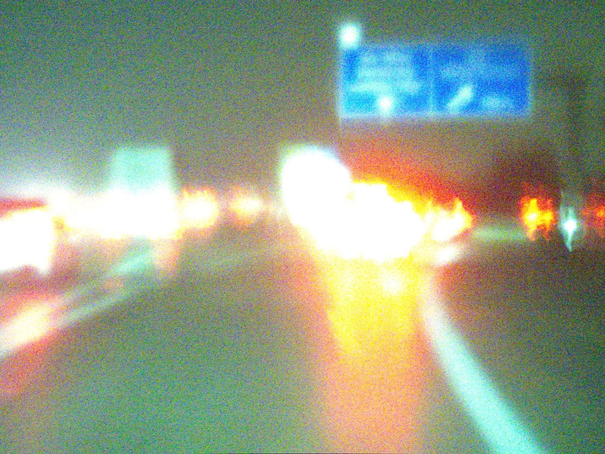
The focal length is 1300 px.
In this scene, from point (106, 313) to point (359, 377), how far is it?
788 cm

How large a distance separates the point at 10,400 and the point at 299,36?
45.9 meters

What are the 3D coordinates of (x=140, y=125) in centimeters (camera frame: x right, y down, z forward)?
(-685, -426, 5460)

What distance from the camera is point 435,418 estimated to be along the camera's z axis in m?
9.49

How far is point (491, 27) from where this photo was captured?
54.5 metres

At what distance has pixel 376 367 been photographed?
491 inches

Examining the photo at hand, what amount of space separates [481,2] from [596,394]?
150 ft

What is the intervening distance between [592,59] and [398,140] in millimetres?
8695

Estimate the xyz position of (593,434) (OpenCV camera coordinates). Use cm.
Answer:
(196, 139, 875)

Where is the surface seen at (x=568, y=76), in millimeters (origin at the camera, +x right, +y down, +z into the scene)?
(11129, -6253, 54356)

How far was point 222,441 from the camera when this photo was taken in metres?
8.42

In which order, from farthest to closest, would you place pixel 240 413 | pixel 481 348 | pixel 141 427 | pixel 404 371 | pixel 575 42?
pixel 575 42, pixel 481 348, pixel 404 371, pixel 240 413, pixel 141 427

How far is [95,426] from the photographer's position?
9.04m

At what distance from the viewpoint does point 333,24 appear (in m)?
55.0

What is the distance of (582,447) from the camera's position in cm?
845

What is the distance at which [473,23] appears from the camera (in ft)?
179

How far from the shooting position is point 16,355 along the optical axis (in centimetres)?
1334

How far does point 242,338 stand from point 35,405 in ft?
16.3

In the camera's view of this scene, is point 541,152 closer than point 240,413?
No

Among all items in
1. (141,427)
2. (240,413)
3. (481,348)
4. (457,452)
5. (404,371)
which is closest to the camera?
(457,452)

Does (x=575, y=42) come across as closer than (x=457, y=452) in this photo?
No

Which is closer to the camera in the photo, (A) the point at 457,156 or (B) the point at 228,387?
(B) the point at 228,387

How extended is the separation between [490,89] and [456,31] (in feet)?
9.26
